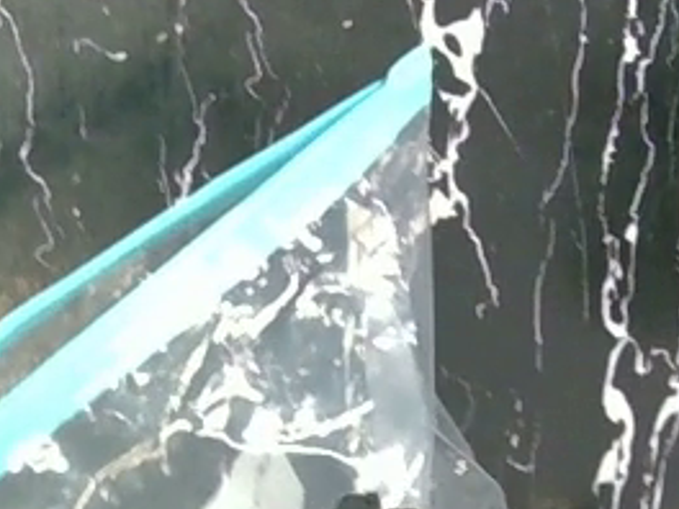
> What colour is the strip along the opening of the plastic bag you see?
The strip along the bag's opening is light turquoise blue.
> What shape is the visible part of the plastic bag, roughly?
Roughly triangular
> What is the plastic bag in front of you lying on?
A dark, marble-like surface with white veins
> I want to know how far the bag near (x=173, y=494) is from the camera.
29.9 centimeters
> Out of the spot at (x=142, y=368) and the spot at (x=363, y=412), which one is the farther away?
the spot at (x=363, y=412)
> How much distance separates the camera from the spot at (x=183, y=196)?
28.6 centimeters
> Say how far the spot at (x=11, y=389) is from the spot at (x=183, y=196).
8.0 centimeters
